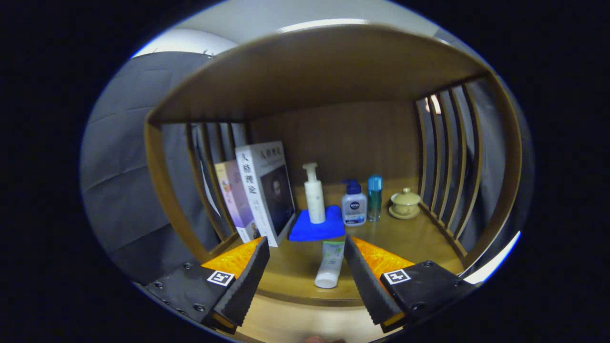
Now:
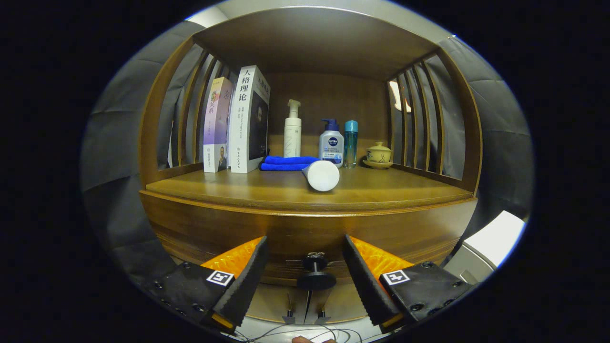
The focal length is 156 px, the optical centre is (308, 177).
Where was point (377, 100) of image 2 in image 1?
[406, 128]
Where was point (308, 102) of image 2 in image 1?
[326, 148]
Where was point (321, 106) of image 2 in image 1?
[342, 149]
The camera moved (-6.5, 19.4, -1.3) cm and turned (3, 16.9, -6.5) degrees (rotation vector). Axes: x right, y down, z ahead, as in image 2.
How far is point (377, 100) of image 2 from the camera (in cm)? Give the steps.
Match in image 1: (406, 128)
Lens distortion: too large to triangulate
Depth ≈ 44.0 cm
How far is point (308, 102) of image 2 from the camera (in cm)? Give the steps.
Match in image 1: (326, 148)
Lens distortion: too large to triangulate
Depth ≈ 43.6 cm
